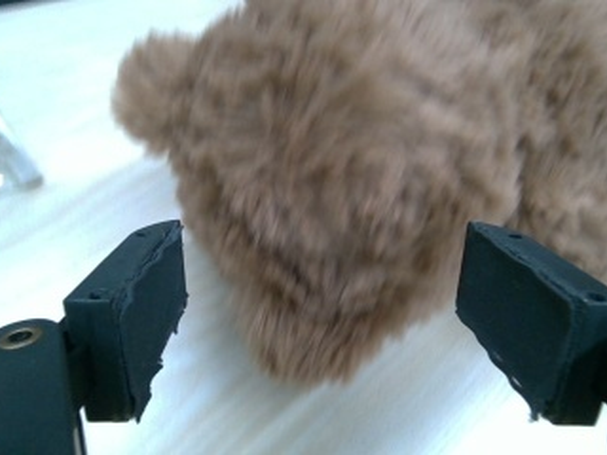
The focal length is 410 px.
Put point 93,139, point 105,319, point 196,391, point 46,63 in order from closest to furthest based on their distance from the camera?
point 105,319 → point 196,391 → point 93,139 → point 46,63

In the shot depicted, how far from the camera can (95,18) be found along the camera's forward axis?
34.7cm

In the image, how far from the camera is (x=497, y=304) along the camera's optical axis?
0.09 m

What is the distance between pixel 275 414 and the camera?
0.546ft

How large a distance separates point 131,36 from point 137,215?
0.20m

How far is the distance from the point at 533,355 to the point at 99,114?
0.912 feet

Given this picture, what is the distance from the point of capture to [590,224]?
0.589ft

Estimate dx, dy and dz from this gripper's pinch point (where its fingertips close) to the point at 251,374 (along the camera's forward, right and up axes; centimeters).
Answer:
(6.1, -2.7, -5.5)

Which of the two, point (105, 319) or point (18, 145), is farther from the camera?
point (18, 145)

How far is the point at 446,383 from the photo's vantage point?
0.18 m

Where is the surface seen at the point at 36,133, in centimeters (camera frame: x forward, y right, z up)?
(24.9, -16.6, 5.9)

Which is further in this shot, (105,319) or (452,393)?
(452,393)

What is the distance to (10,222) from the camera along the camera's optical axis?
20.5 centimetres

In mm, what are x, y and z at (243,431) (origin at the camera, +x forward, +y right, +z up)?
(161, -24, -80)

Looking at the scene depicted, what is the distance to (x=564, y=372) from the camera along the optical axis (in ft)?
0.23

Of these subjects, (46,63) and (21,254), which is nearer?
(21,254)

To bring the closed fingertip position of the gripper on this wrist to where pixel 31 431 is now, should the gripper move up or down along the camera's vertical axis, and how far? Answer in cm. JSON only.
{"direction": "down", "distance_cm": 1.7}

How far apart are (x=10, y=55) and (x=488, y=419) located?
1.259 feet

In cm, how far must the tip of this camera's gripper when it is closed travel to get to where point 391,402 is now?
9.7

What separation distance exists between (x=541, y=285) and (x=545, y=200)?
123mm

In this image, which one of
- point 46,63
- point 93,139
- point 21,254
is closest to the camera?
point 21,254

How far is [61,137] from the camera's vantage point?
25.0cm

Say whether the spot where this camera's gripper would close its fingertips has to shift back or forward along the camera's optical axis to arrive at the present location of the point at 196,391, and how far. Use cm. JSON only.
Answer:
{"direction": "forward", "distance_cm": 5.4}

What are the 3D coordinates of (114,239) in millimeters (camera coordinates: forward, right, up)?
(208, -97, -6)

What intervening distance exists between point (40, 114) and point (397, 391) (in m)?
0.27

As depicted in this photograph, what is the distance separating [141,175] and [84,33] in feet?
0.59

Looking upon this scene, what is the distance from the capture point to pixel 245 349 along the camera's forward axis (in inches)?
7.13
